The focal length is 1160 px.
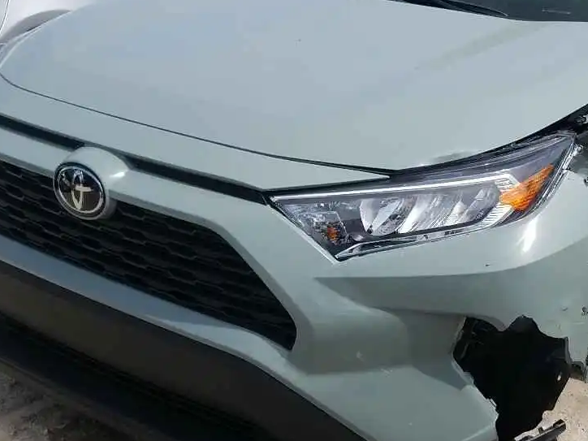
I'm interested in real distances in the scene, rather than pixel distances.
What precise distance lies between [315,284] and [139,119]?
65 centimetres

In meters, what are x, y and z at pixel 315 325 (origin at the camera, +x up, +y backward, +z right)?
(-0.24, -2.66, 0.05)

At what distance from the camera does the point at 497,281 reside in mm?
2658

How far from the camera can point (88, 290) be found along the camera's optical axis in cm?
297

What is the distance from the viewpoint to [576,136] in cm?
291

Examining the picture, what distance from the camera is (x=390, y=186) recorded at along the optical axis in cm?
267

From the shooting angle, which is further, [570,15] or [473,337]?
[570,15]

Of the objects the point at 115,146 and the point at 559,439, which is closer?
the point at 115,146

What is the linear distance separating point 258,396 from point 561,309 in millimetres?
754

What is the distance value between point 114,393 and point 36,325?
0.29m

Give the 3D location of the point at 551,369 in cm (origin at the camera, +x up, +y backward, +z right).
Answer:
(-37, -283, 63)

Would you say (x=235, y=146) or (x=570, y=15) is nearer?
(x=235, y=146)

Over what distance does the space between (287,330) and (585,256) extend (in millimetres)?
751

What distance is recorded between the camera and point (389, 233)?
105 inches

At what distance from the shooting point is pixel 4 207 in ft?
10.6

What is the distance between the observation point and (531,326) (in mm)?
2743

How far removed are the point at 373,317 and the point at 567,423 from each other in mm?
1273

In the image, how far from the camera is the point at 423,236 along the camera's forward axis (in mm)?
2670

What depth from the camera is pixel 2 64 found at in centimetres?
343

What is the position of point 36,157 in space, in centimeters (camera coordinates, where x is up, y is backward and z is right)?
(16, -302, -66)

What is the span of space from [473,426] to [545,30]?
3.90 ft
